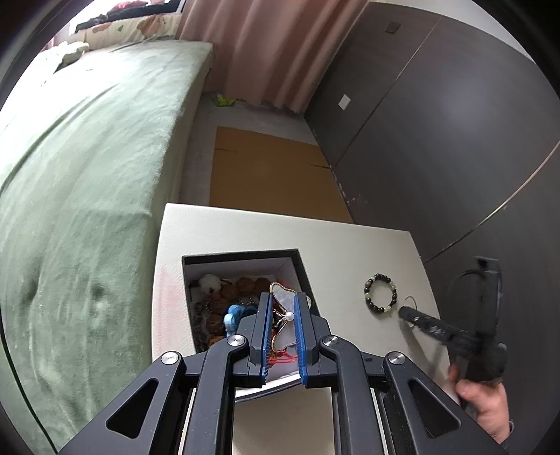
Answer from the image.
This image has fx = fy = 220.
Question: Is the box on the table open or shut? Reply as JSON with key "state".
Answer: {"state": "open"}

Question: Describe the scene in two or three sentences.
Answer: A gripper reaches over a white table that holds a box of jewellery-like items, with a beaded bracelet lying to the right. A bed with a pale cover is on the left, and a dark panelled surface is on the right. A hand holds a second black device at the right, and a pinkish curtain hangs at the back.

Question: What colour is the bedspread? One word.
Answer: Green

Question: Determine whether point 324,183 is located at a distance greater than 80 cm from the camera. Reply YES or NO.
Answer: YES

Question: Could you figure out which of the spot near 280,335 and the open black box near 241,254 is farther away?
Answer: the open black box

